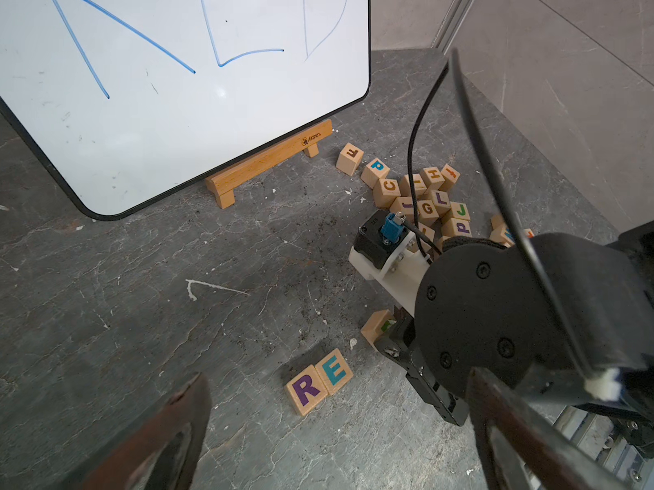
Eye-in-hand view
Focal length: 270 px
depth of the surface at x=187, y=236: 33.1 centimeters
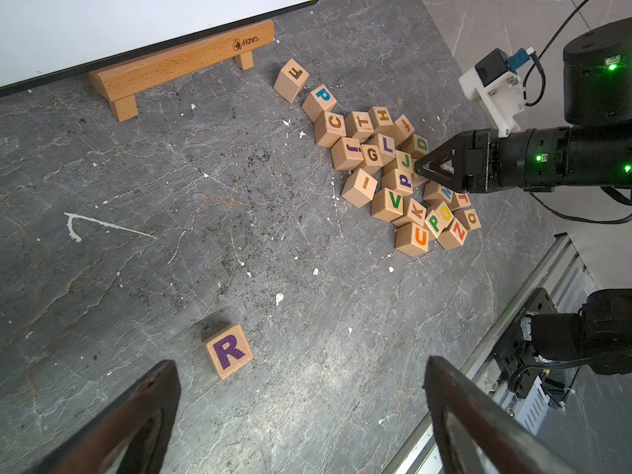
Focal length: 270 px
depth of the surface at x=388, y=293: 34.7 centimeters
